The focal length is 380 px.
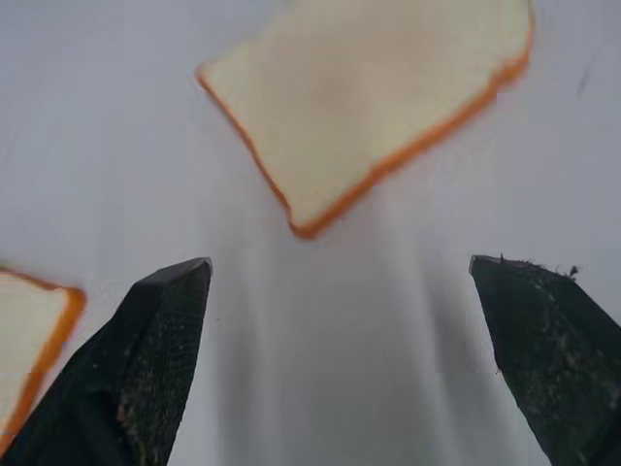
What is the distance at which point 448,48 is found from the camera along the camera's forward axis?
0.505 ft

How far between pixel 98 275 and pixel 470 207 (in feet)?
0.561

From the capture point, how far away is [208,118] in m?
0.192

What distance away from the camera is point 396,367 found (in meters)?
0.137

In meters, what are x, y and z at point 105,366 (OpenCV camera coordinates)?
(-0.032, 0.021, 0.060)

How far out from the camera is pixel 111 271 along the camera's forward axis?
0.183 metres

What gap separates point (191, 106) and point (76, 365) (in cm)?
16.3

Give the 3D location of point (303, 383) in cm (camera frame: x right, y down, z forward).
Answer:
(-0.3, 5.6, 14.4)

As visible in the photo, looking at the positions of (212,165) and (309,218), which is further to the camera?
(212,165)

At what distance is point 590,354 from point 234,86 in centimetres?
16.8

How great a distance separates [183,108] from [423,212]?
13.3 centimetres

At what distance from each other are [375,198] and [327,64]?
65mm

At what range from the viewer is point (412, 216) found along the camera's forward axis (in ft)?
0.491

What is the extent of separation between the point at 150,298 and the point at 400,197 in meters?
0.108

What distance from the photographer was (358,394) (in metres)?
0.138

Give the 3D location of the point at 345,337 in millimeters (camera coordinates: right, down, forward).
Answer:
(13, 38, 144)

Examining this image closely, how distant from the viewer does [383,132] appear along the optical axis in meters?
0.154

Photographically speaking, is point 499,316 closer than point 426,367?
Yes

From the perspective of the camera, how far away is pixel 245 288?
16.1cm

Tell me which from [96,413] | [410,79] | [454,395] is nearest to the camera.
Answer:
[96,413]

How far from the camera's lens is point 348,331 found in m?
0.145

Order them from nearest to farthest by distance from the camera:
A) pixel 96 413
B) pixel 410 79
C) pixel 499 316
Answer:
pixel 96 413, pixel 499 316, pixel 410 79

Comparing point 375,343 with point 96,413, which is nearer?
point 96,413
